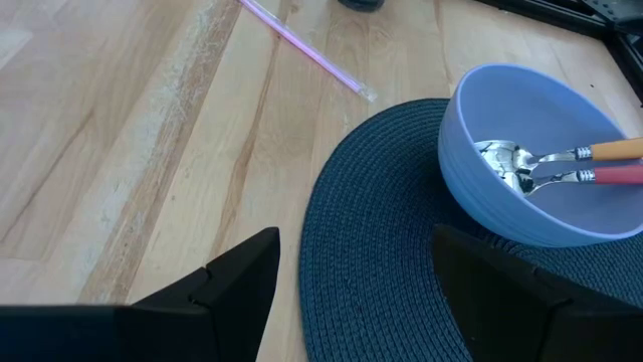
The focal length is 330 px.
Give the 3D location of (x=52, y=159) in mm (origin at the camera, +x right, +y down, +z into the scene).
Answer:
(-177, -15, 210)

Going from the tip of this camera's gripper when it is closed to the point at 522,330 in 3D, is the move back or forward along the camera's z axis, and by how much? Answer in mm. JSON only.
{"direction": "back", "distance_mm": 45}

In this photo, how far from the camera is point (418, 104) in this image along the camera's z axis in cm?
32.6

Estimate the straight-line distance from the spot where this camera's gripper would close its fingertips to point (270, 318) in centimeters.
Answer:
11.3

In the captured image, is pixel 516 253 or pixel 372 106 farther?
pixel 372 106

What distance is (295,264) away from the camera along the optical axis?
8.41 inches

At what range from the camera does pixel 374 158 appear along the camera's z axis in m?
0.27

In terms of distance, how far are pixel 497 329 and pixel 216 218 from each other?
182 millimetres

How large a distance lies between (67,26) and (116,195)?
6.76 inches

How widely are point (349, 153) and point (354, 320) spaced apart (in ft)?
0.42

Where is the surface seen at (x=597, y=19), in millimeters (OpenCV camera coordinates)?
(433, -257, 510)

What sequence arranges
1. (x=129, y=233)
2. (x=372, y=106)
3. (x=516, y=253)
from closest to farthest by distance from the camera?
(x=129, y=233) < (x=516, y=253) < (x=372, y=106)

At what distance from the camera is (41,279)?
175mm

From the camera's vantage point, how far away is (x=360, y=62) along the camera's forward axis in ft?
1.12

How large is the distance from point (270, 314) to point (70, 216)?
0.14 meters

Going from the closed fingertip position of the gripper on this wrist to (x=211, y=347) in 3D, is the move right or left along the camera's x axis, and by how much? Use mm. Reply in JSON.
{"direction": "left", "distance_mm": 31}

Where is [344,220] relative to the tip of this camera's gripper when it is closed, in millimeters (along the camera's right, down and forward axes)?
(4, 9, 127)

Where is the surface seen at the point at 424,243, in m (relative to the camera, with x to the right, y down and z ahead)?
(0.075, 0.046, 0.243)

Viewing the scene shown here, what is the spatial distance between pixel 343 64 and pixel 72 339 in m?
0.33

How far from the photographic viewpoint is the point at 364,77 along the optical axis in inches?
12.99

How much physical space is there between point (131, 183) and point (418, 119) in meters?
0.25

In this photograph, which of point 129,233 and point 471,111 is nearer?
point 129,233

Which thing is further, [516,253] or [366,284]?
[516,253]

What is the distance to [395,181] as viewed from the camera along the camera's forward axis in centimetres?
26.7

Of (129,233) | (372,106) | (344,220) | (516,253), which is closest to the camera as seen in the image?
(129,233)

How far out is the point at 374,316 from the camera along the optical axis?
206mm

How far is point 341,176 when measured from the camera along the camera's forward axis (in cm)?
25.7
